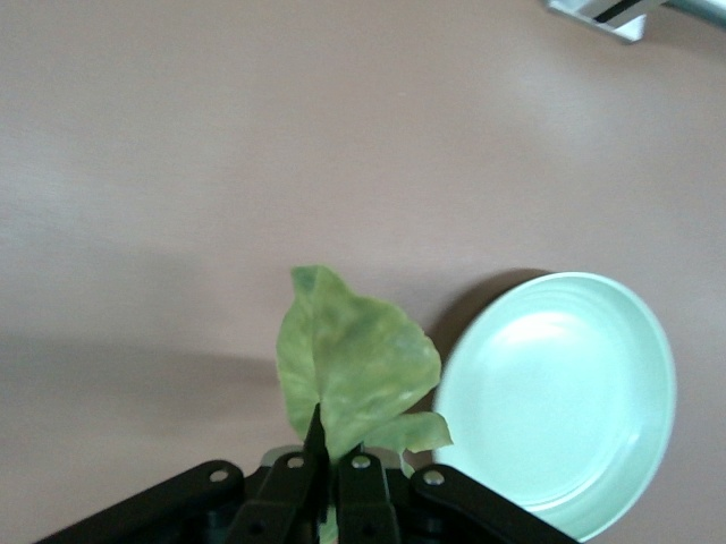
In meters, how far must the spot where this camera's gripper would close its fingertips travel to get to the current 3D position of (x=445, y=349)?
0.151

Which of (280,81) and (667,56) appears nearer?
(280,81)

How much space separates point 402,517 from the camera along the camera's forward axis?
0.106 meters

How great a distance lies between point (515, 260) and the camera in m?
0.312

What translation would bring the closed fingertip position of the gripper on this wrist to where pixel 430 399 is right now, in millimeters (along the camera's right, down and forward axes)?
(53, 19, 127)

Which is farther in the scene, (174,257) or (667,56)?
(667,56)

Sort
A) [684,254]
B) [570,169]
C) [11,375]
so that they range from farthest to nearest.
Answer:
1. [684,254]
2. [570,169]
3. [11,375]

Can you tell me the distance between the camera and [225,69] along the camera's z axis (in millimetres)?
251

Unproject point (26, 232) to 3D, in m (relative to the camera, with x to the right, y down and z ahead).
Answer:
(-0.178, -0.023, 0.229)

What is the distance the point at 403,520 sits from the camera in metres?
0.107

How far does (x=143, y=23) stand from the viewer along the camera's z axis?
0.238 metres

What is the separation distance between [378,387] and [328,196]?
17.0cm

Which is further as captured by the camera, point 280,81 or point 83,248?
point 280,81

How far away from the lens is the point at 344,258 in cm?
27.7

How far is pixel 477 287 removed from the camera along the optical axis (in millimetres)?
304

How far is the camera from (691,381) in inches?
14.36

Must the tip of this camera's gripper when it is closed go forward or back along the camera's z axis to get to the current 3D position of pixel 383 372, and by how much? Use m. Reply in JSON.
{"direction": "back", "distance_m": 0.040}

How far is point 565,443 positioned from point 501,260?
0.486ft

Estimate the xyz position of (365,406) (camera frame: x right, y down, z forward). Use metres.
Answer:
(0.000, 0.036, 0.124)

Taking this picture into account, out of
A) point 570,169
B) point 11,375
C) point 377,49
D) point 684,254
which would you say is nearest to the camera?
point 11,375

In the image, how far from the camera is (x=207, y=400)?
0.259 m

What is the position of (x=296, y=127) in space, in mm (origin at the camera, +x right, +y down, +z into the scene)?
(-42, -90, 264)

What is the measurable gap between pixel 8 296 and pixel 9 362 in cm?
3.5

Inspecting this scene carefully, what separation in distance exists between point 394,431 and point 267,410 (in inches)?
6.27

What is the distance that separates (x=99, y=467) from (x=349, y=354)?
8.19 inches

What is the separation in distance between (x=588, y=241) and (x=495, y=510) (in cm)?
27.9

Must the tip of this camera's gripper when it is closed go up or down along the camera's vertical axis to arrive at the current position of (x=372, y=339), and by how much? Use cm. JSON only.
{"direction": "up", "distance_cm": 4.4}
